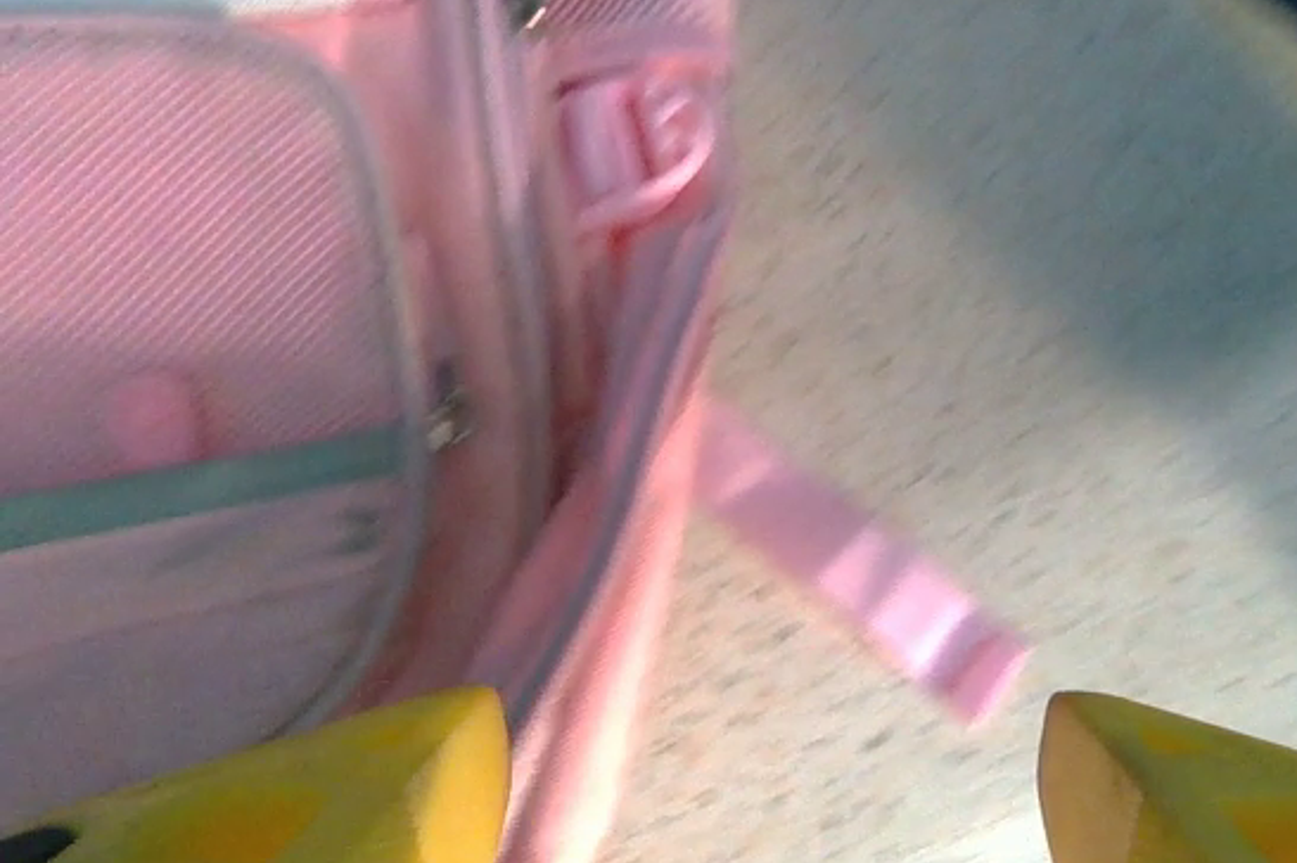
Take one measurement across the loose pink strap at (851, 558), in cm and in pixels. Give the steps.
Actual span ~ 2.8 cm
Edges: (817, 601), (881, 522)
Span in pixels = sqrt((881 - 817)**2 + (601 - 522)**2) = 102 px
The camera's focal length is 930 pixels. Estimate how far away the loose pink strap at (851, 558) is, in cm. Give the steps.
Distance from the camera = focal length * actual span / span in pixels = 930 * 2.8 / 102 = 25.5 cm
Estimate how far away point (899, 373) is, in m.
0.262
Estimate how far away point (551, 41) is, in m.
0.205
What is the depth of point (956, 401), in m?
0.263
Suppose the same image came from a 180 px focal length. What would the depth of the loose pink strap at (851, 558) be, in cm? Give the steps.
Distance from the camera = focal length * actual span / span in pixels = 180 * 2.8 / 102 = 4.9 cm
